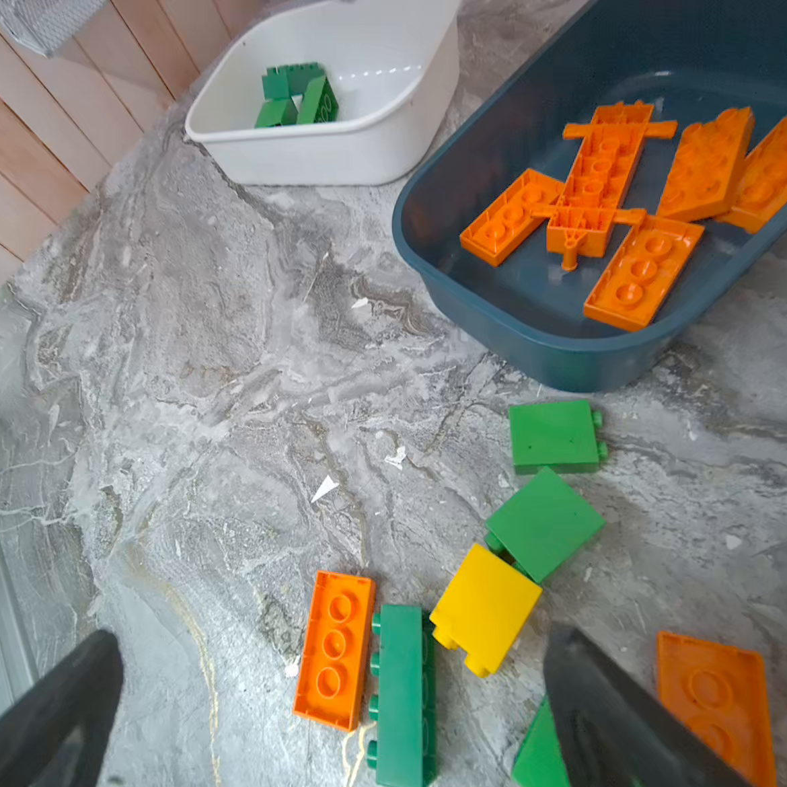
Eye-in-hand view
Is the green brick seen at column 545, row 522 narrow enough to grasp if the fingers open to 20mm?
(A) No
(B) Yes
A
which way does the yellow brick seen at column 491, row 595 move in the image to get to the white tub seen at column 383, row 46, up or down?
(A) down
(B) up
B
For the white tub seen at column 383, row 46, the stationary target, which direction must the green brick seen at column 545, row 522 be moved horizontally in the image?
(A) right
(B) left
B
